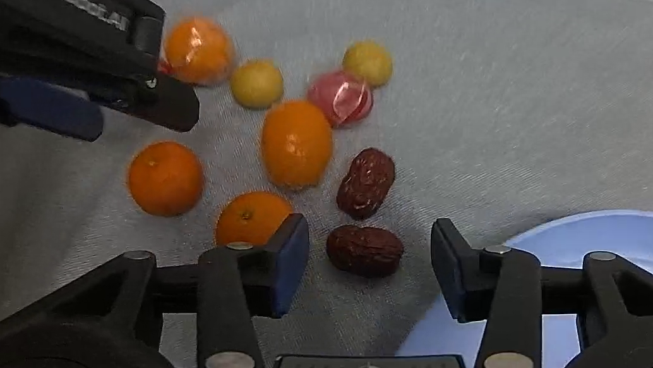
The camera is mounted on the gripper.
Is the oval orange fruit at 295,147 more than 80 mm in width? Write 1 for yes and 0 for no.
0

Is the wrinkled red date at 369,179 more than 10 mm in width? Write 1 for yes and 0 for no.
1

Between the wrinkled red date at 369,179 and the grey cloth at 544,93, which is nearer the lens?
wrinkled red date

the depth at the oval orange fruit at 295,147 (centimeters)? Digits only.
21.3

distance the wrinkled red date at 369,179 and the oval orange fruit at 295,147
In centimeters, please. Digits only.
3.6

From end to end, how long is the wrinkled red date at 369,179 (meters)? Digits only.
0.032

